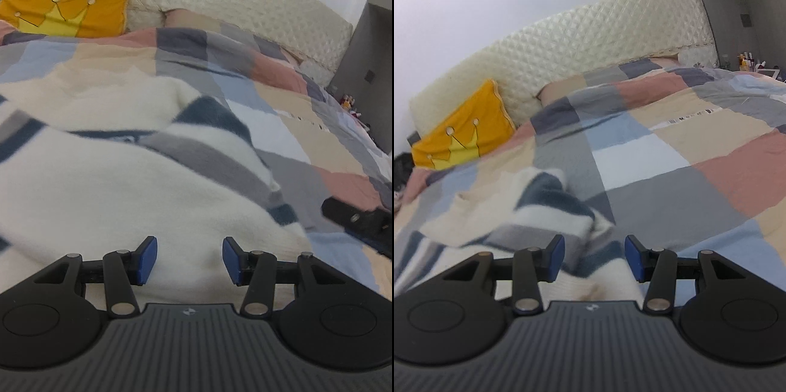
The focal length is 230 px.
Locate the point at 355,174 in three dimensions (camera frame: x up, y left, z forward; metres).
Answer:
(0.051, -0.407, 0.477)

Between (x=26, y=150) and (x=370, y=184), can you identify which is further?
(x=370, y=184)

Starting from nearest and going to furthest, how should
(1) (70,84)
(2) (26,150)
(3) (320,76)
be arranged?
(2) (26,150)
(1) (70,84)
(3) (320,76)

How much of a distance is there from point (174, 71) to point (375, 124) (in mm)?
1417

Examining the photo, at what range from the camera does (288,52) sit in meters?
0.898

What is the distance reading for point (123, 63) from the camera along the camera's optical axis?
493 mm

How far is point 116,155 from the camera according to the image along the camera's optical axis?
0.688ft

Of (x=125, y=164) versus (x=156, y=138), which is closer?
(x=125, y=164)

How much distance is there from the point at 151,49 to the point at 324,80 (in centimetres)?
104.6

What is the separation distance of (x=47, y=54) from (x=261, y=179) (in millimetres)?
634

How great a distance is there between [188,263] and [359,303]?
0.120 m

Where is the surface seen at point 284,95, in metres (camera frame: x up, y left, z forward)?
(0.339, -0.303, 0.674)

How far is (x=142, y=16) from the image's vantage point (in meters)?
0.728

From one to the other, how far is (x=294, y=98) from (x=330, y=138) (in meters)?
0.205

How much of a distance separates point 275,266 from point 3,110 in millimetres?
352

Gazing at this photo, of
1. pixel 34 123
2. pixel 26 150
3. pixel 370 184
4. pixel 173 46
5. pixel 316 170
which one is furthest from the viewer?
pixel 173 46

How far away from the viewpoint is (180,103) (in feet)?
1.097

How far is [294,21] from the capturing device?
795 mm

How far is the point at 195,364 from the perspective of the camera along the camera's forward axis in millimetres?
42

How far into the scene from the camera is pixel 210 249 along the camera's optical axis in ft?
0.550

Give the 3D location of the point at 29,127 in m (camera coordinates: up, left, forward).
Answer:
(0.083, 0.204, 0.213)

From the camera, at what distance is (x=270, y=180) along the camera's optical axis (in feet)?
0.878

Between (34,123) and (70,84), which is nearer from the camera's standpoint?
(34,123)
